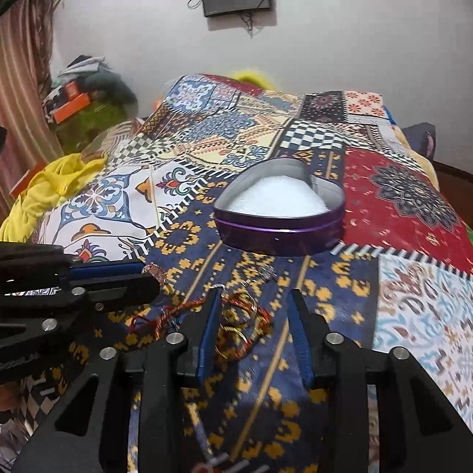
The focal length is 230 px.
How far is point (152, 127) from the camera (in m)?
0.488
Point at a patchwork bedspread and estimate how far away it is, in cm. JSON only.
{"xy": [406, 281], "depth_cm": 12.2}
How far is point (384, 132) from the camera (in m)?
0.464
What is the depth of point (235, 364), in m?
0.112
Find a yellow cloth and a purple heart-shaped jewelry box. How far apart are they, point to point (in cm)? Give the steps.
Yellow cloth: at (67, 174), depth ≈ 49.8 cm
Purple heart-shaped jewelry box: at (267, 235), depth ≈ 15.5 cm
Difference in the image plane ≈ 61.0 cm
Depth difference = 49.8 − 15.5 = 34.3 cm
Total distance = √(difference in the image plane² + depth difference²) = √(61.0² + 34.3²) = 70.0 cm
